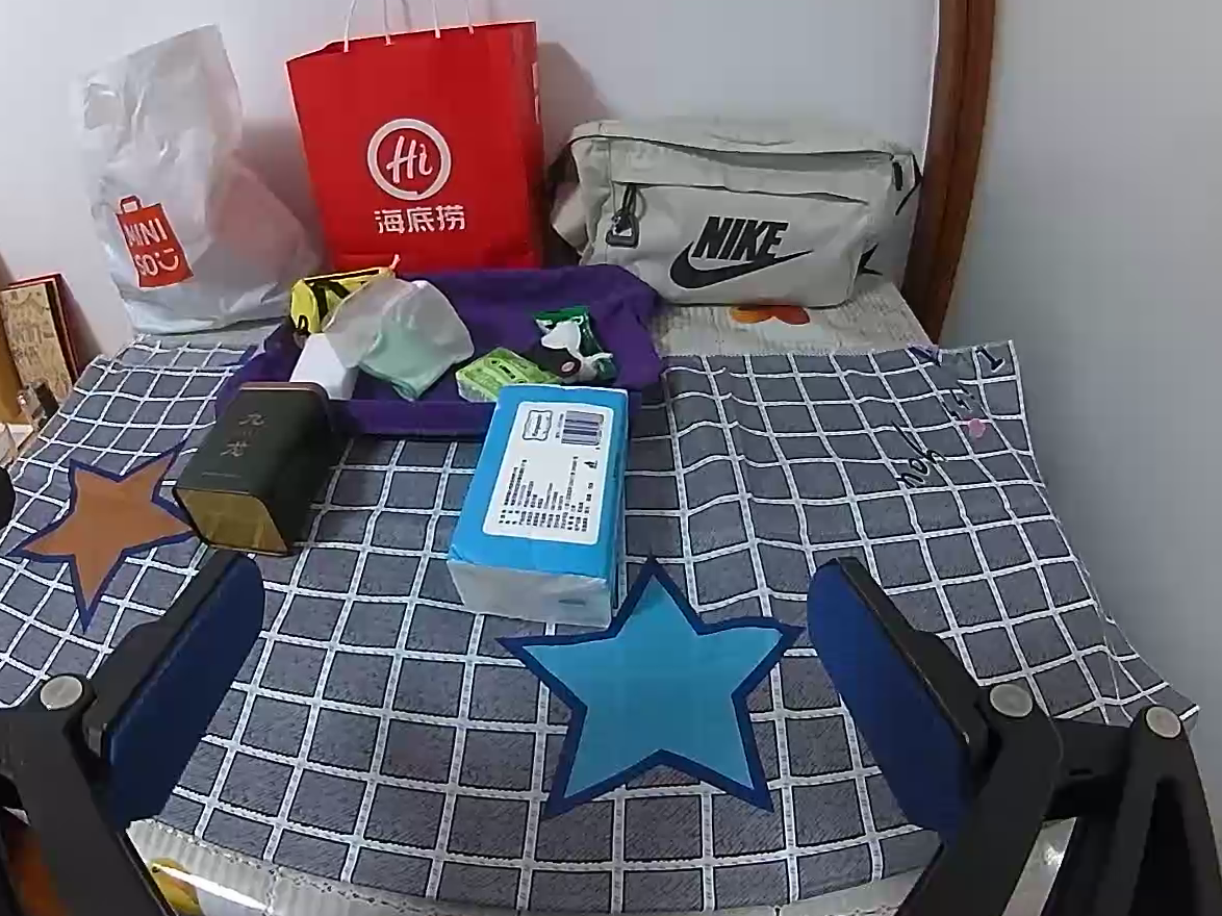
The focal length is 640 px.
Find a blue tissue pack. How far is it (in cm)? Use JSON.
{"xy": [537, 532], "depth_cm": 34.6}
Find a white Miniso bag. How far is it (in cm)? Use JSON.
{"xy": [202, 246], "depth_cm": 56.8}
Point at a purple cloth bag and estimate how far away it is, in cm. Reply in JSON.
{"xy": [498, 302], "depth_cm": 64.4}
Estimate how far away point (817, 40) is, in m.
0.60
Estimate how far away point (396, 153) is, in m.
0.59
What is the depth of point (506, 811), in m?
0.27
